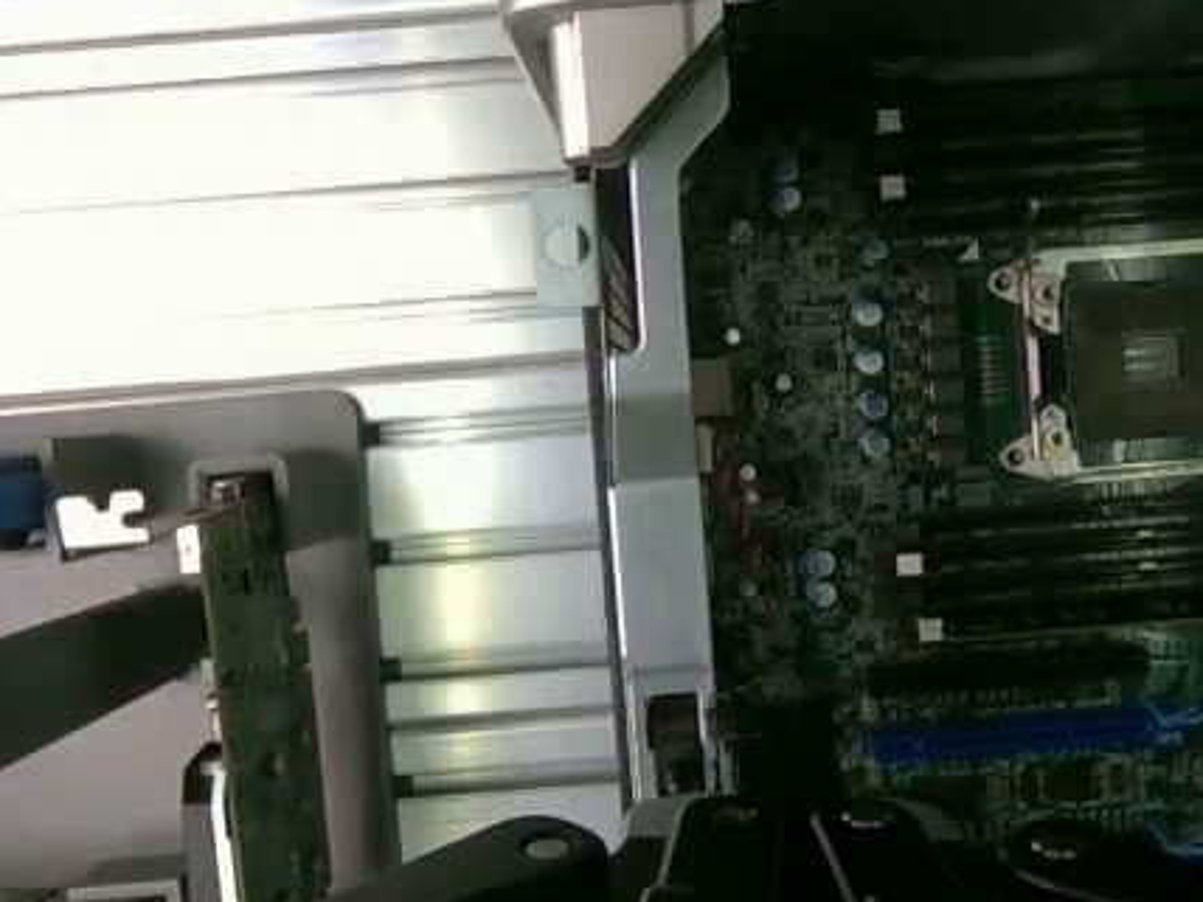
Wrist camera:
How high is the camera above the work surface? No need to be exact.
371 mm.

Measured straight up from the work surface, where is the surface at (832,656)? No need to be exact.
18 mm.

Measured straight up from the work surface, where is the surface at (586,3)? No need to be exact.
166 mm.

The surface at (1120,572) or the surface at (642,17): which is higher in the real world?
The surface at (642,17).

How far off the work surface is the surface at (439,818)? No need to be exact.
0 mm.

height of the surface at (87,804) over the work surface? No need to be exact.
0 mm.

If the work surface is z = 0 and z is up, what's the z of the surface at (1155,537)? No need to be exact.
20 mm.

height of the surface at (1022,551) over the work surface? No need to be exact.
21 mm.

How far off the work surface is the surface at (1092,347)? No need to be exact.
20 mm.

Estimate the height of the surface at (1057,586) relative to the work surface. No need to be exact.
21 mm.

